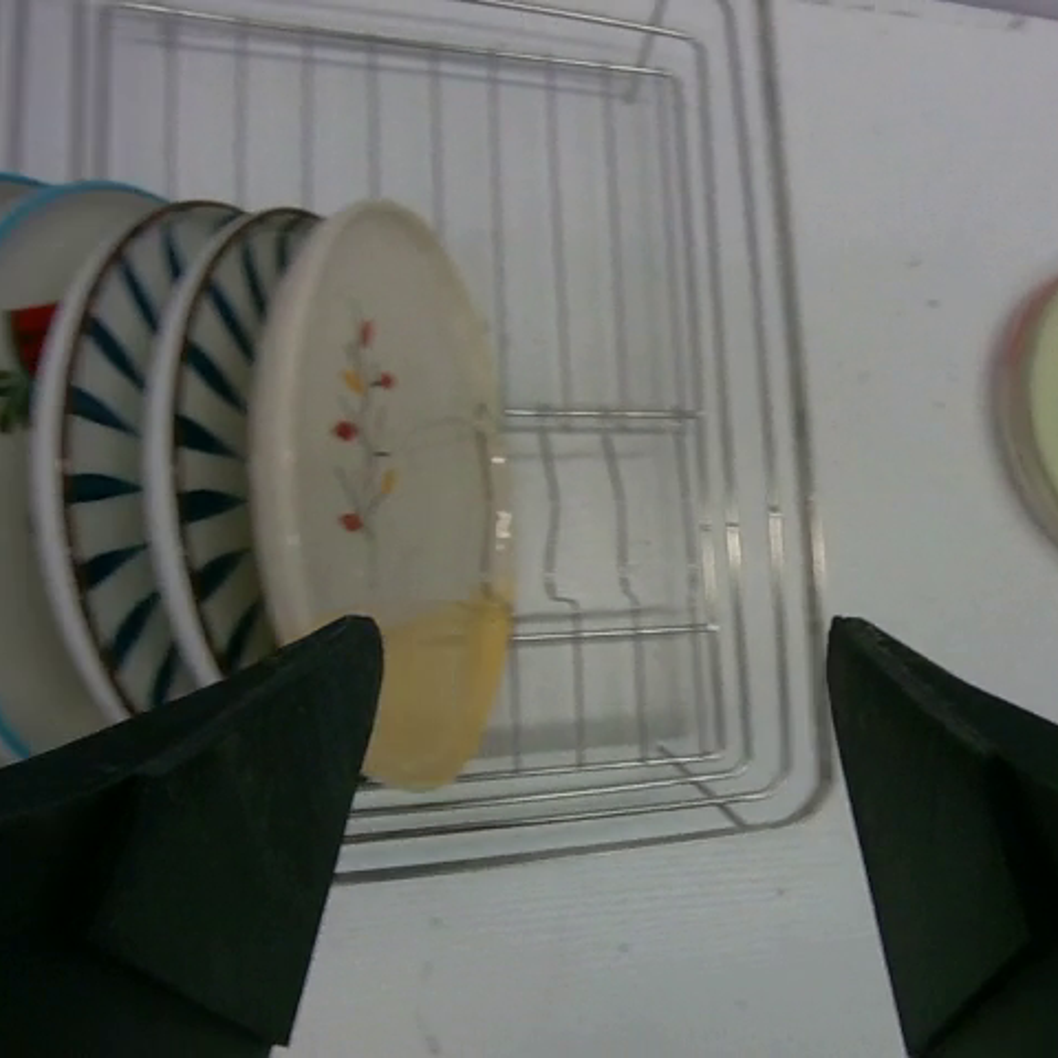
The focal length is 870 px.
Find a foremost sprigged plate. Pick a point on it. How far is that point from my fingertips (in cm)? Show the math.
Where the fingertips would meet: pixel (600, 635), depth ≈ 14.9 cm
Foremost sprigged plate: pixel (375, 441), depth ≈ 26.9 cm
Forward = object depth - fingertip depth = 26.9 - 14.9 = 12.0 cm
Right of the fingertips ≈ -7.5 cm
Down from the fingertips ≈ -4.7 cm
Distance = sqrt(forward^2 + right^2 + down^2) = sqrt(12.0^2 + (-7.5)^2 + (-4.7)^2) = 14.9 cm
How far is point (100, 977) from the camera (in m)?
0.07
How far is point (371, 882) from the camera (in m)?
0.39
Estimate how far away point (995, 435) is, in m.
0.51
